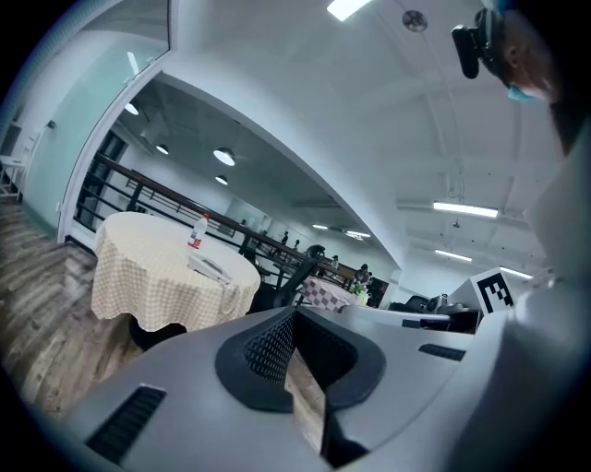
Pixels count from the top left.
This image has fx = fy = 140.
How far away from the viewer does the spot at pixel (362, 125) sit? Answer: That's 83.1 in.
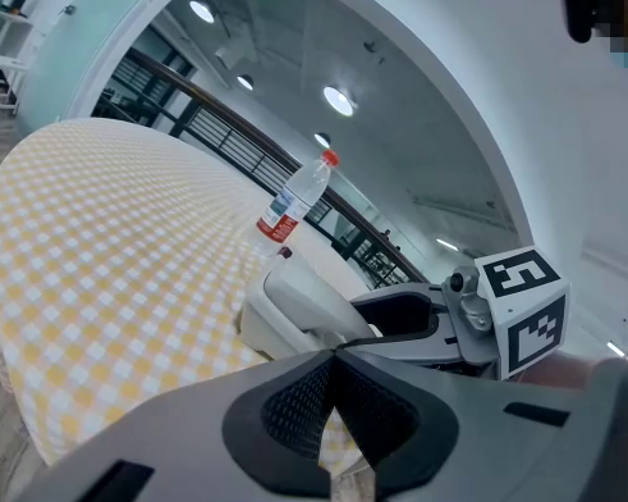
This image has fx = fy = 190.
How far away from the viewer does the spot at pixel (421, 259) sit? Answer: That's 201.9 in.
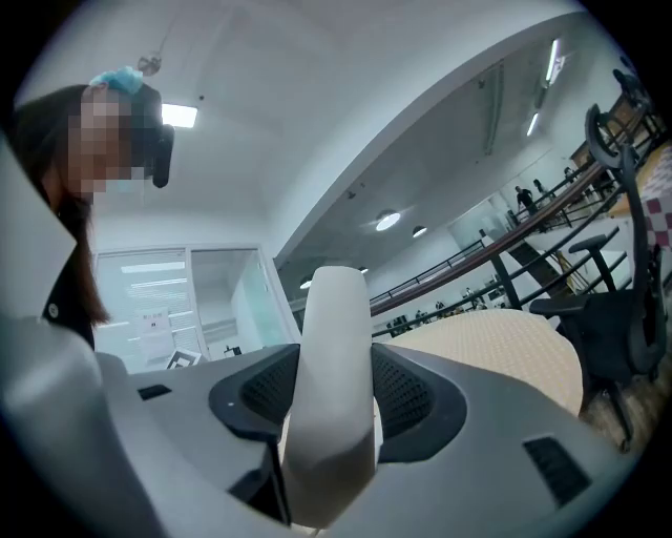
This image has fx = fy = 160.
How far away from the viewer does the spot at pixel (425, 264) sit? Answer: That's 220.8 in.
